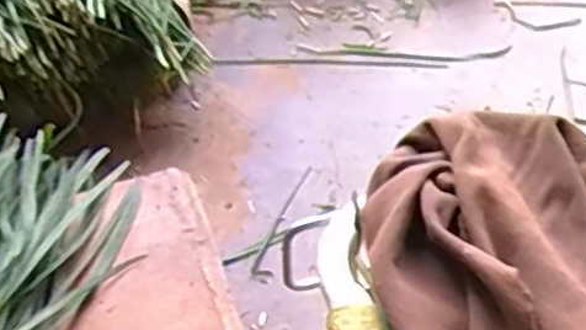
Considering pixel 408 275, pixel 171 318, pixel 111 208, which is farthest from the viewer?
pixel 111 208

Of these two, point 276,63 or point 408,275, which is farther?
point 276,63

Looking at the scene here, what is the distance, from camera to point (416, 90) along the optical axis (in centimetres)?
125.6

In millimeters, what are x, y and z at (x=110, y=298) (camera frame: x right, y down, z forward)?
(-169, 125, 745)

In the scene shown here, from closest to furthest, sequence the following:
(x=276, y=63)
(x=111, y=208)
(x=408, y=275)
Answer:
(x=408, y=275), (x=111, y=208), (x=276, y=63)

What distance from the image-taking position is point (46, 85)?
1.132 m

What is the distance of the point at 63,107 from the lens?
46.07 inches

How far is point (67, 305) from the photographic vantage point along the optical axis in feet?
2.378

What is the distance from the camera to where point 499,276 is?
1.798 feet

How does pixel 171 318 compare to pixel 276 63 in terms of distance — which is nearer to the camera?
pixel 171 318

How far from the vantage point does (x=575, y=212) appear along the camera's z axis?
0.618 metres

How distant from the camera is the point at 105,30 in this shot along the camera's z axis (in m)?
1.159

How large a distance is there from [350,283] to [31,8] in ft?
2.129

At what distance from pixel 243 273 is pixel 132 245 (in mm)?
318

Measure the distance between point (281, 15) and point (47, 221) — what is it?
78.5 centimetres

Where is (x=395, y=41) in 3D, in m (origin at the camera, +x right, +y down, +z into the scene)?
(0.182, -0.215, 1.401)

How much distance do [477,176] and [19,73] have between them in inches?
27.53

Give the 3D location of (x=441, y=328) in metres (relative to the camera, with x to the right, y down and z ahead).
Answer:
(0.108, 0.118, 0.562)

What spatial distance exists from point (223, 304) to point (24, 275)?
17.7 centimetres

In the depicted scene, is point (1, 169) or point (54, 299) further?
point (1, 169)

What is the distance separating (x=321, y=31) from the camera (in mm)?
1404

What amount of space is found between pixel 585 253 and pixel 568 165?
75 mm

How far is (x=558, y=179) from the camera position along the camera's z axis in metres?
0.634
